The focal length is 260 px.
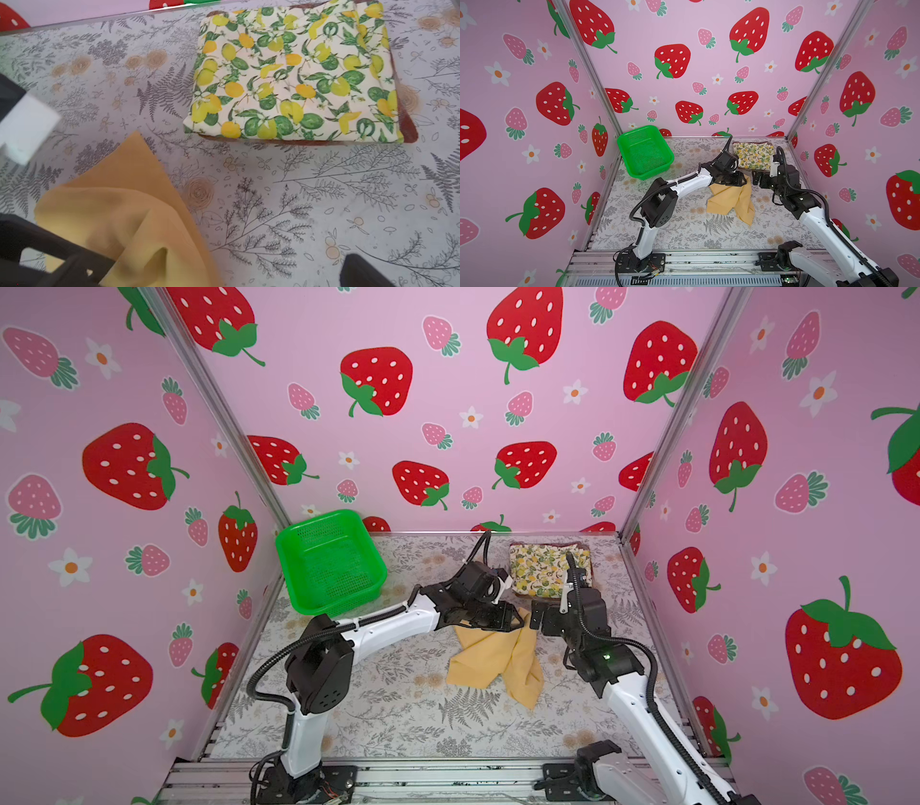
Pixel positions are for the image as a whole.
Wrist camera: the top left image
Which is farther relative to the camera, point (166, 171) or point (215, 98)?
point (166, 171)

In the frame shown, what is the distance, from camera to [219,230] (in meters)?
0.31

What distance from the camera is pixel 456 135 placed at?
0.32 metres

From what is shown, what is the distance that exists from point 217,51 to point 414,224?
0.28 metres

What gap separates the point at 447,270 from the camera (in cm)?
26.9

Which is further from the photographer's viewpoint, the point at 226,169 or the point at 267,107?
the point at 226,169

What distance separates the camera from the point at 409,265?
0.27 m

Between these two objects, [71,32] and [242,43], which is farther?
[71,32]

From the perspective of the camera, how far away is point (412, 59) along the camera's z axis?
0.37 m

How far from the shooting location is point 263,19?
0.38 meters

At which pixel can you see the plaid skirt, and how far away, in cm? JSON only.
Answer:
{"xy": [409, 132], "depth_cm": 30.5}

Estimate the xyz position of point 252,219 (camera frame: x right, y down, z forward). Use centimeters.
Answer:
(2.4, 8.0, 31.0)

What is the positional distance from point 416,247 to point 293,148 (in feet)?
0.49

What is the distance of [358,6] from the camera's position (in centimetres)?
35.0

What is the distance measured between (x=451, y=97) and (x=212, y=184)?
313mm

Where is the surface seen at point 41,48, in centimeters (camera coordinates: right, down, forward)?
(-37.7, -17.9, 49.4)

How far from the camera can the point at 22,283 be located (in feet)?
0.38

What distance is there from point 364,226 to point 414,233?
0.04 meters
